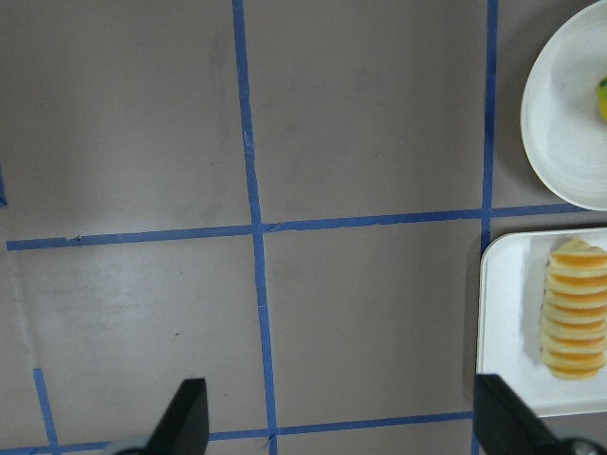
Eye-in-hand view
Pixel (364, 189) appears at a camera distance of 45 cm.
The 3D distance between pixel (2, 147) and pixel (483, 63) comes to 47 cm.
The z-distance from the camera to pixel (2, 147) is 42 cm.
